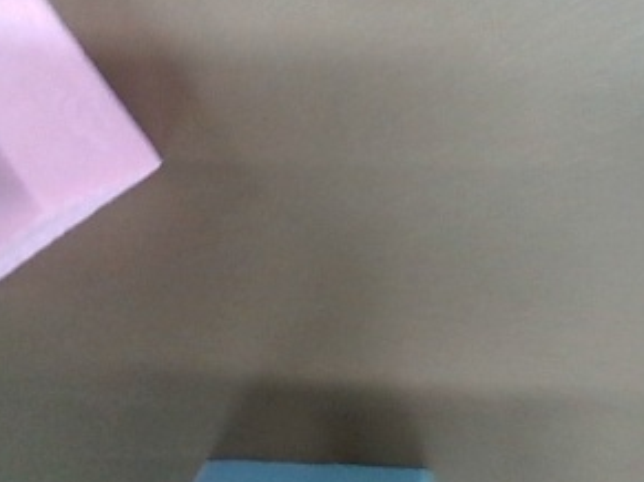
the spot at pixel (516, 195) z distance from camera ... 7.9 in.
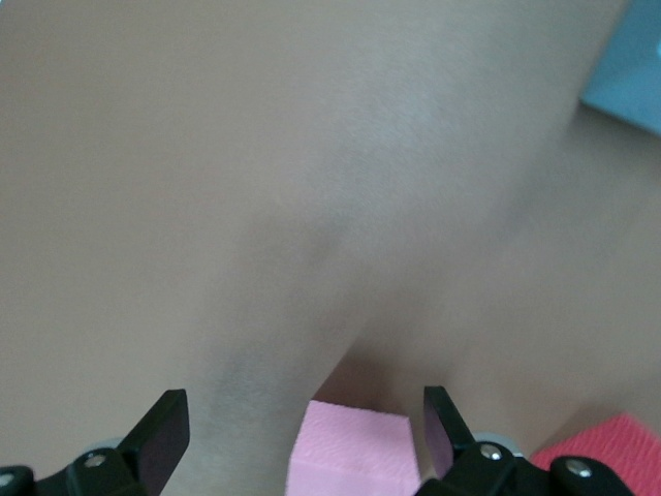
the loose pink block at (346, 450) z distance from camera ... 7.9 in.
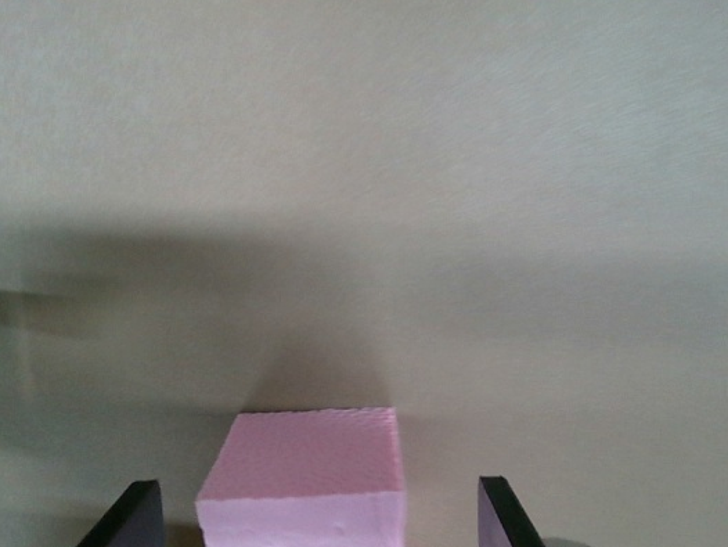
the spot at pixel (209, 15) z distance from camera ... 7.2 in.
